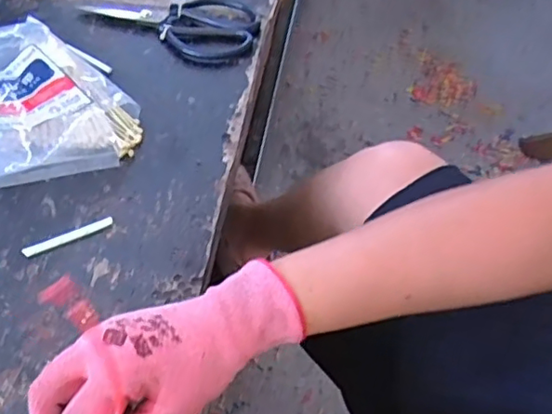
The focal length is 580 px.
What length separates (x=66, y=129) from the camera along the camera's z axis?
1.611ft

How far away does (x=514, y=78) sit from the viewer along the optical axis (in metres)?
1.440

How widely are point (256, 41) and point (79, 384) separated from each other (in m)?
0.410

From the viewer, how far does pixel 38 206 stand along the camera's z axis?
458 mm

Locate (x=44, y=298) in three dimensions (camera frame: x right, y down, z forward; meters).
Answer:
(-0.169, 0.067, 0.400)

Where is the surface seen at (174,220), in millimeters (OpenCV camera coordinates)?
(-82, 10, 459)

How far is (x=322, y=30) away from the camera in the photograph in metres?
1.519

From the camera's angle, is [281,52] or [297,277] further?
[281,52]

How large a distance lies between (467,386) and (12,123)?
41.7cm

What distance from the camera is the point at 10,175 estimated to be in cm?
40.3

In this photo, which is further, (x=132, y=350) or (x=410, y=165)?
(x=410, y=165)

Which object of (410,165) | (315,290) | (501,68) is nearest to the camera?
(315,290)

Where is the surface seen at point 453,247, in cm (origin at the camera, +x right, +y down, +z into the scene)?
(9.5, 2.3, 35.3)

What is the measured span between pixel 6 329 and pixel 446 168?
0.364 metres

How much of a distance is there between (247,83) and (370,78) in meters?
0.887

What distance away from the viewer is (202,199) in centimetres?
47.6

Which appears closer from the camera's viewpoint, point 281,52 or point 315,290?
point 315,290

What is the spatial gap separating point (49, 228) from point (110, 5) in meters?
0.305

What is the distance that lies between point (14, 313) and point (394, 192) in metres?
0.311

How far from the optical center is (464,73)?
144.2cm

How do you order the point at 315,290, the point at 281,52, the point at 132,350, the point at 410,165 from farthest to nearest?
the point at 281,52
the point at 410,165
the point at 315,290
the point at 132,350

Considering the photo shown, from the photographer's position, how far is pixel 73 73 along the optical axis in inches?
21.11

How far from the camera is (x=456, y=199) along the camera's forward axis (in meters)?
0.368
